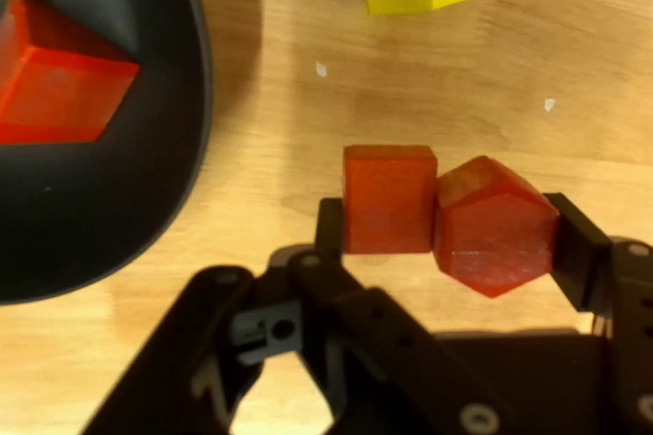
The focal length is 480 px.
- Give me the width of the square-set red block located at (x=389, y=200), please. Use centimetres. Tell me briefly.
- Approximately 2.8 centimeters.
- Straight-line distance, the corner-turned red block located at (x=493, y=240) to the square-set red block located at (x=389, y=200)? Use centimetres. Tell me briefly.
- Around 3.3 centimeters, point to point.
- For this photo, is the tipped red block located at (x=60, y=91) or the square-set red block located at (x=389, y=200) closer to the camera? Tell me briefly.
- It looks like the square-set red block is nearer.
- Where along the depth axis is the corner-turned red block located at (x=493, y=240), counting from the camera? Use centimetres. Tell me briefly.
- Approximately 14.3 centimeters.
